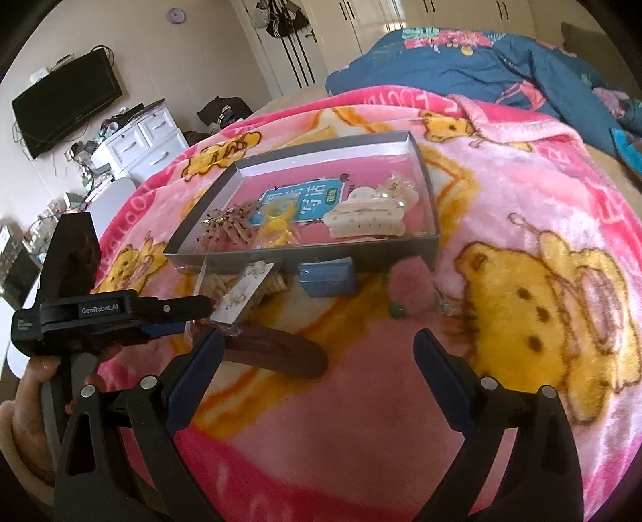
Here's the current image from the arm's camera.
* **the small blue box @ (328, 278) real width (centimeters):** 3
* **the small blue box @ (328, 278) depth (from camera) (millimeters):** 184
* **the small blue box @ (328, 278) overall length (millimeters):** 43
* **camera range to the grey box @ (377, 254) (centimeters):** 19
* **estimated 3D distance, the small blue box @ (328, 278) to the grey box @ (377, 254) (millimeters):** 43
